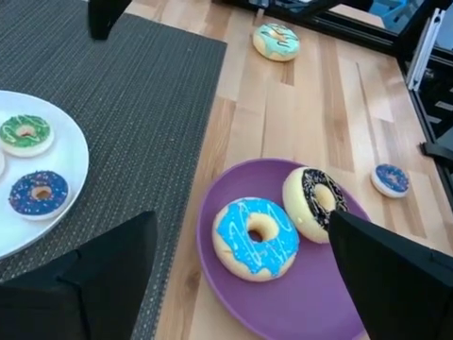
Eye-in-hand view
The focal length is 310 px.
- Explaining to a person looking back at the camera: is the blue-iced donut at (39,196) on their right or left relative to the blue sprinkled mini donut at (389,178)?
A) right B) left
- A
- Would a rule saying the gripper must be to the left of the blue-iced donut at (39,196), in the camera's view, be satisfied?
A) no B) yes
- A
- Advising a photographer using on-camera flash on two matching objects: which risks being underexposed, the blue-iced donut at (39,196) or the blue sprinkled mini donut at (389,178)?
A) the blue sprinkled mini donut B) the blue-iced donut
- A
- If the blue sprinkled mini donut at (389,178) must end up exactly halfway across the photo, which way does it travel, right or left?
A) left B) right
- A
